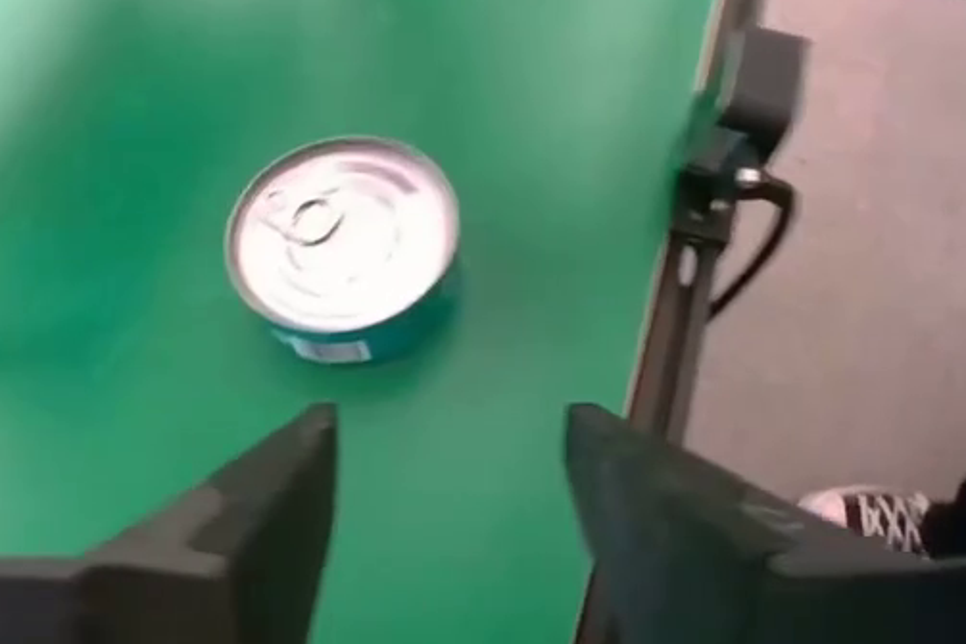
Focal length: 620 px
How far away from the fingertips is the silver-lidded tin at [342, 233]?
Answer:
0.120 m
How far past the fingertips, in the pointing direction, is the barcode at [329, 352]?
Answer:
0.110 m
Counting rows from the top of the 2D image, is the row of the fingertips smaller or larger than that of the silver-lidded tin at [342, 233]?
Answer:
Larger
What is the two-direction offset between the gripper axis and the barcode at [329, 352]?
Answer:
Left by 0.035 m and down by 0.033 m
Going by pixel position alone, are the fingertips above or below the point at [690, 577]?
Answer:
Above
